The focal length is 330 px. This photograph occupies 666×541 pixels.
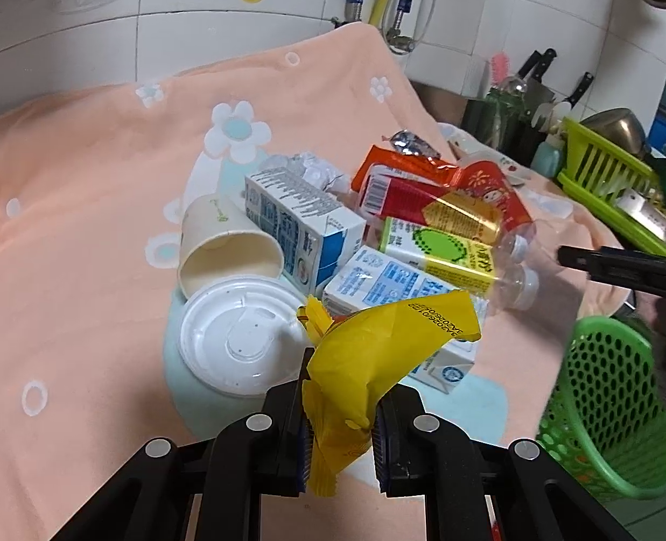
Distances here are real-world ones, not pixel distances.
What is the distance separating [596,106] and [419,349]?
37.49 inches

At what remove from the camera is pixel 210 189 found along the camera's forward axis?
0.37 meters

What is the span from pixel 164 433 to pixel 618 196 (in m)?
0.74

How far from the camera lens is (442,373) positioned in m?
0.20

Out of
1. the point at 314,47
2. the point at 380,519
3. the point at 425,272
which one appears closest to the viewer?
the point at 380,519

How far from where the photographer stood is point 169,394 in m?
0.18

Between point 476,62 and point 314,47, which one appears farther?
point 476,62

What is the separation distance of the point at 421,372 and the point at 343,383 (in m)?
0.14

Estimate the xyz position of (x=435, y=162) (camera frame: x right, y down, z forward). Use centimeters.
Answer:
(11.6, -12.4, 35.5)

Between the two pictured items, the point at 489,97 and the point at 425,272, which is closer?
the point at 425,272

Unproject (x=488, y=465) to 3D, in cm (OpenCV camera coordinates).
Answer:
(3.7, 4.7, 6.4)

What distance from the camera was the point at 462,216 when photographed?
0.29m

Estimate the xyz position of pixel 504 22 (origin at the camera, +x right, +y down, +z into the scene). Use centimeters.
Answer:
(44.8, -66.3, 61.0)

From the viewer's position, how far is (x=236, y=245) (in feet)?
0.71

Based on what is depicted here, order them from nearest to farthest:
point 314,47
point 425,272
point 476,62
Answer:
1. point 425,272
2. point 314,47
3. point 476,62

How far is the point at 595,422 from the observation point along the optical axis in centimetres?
38.3

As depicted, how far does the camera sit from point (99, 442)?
141 mm

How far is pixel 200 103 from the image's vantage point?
14.77 inches

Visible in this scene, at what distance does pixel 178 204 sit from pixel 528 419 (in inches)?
15.49

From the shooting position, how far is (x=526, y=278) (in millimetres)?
261

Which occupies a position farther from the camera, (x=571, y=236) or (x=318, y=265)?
(x=571, y=236)

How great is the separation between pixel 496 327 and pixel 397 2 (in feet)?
2.17

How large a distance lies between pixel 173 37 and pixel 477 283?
460 mm
